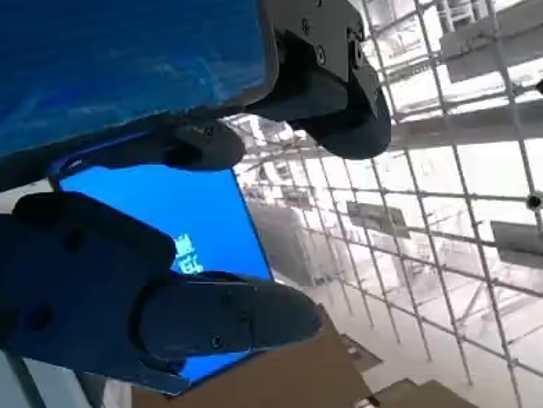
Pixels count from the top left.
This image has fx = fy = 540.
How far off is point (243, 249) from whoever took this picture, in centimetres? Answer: It's about 116.4 centimetres away.
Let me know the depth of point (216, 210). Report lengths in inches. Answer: 44.9 inches from the camera.
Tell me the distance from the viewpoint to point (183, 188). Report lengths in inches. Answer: Point (183, 188) sits about 43.7 inches away.
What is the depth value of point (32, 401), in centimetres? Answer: Estimated at 93.5 centimetres.
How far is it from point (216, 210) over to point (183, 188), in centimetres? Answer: That's roughly 8.4 centimetres.
